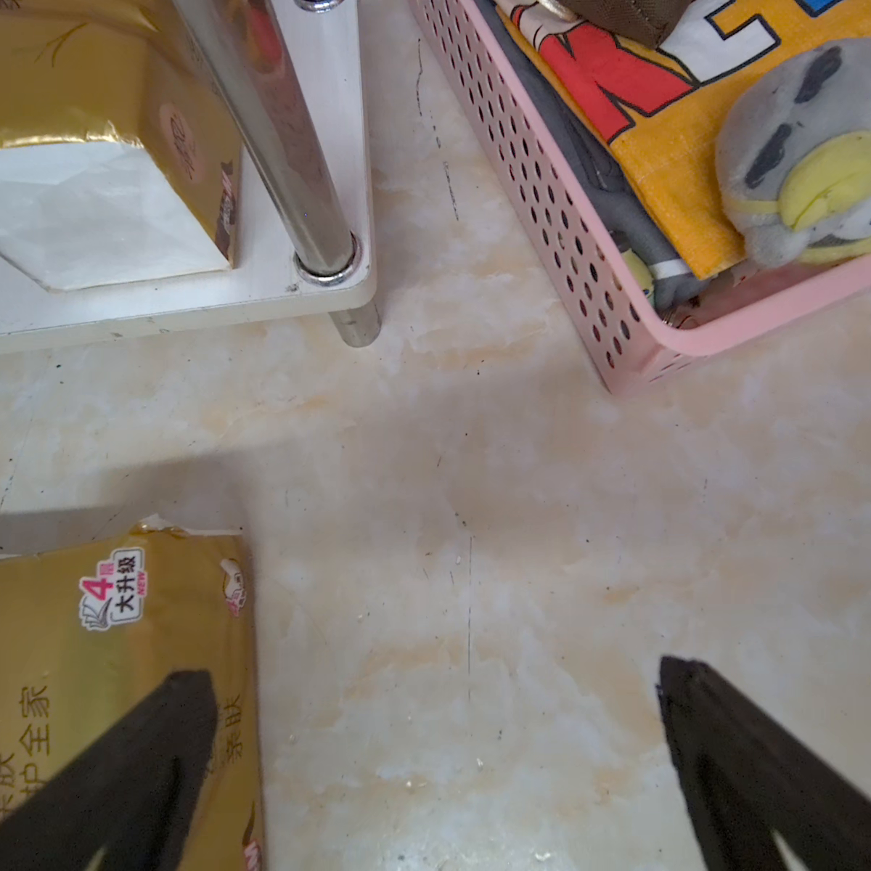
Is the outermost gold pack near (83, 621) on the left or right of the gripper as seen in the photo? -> Left.
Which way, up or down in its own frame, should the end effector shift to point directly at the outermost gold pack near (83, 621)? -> Down.
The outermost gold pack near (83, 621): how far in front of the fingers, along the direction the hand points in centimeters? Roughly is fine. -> 6 cm.
